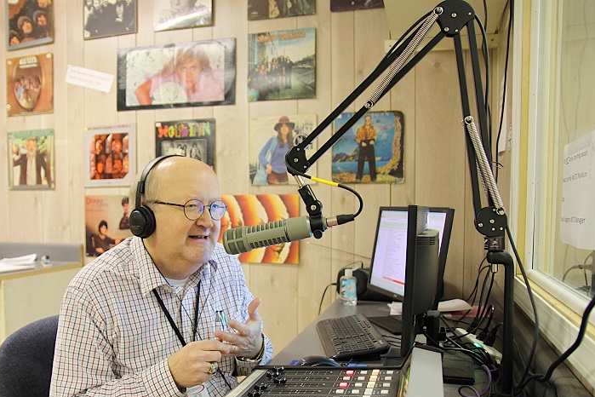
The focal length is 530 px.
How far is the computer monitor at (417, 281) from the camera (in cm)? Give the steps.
Opposite edges: (414, 205), (406, 356)
Actual size ≈ 30.3 cm
Size in the image = sqrt((414 - 406)^2 + (356 - 205)^2) = 151 px
Distance from the camera = focal length * actual size / size in the image = 530 * 30.3 / 151 = 106.4 cm
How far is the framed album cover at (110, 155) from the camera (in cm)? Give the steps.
Opposite edges: (110, 126), (110, 186)
Actual size ≈ 32.3 cm
Size in the image = 186 - 126 = 60 px
Distance from the camera = focal length * actual size / size in the image = 530 * 32.3 / 60 = 285.3 cm
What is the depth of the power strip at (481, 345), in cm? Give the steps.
Opposite edges: (455, 329), (501, 360)
Actual size ≈ 13.7 cm
Size in the image = sqrt((501 - 455)^2 + (360 - 329)^2) = 55 px
Distance from the camera = focal length * actual size / size in the image = 530 * 13.7 / 55 = 132.0 cm
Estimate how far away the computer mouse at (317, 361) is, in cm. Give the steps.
Opposite edges: (298, 361), (338, 362)
Actual size ≈ 8.7 cm
Size in the image = sqrt((338 - 298)^2 + (362 - 361)^2) = 40 px
Distance from the camera = focal length * actual size / size in the image = 530 * 8.7 / 40 = 115.3 cm
